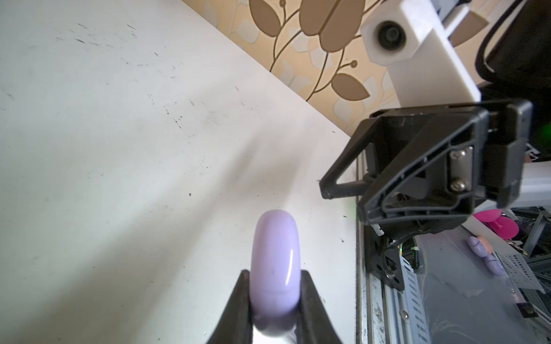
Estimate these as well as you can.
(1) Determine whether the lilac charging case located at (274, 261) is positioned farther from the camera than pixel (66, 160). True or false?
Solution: false
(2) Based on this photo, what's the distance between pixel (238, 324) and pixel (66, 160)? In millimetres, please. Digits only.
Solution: 222
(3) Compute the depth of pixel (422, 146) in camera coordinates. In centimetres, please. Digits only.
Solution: 11.7
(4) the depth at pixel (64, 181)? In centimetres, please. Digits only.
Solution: 16.9
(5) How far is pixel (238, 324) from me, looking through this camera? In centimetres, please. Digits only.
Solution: 6.4
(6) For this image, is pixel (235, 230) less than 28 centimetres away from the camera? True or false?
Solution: true
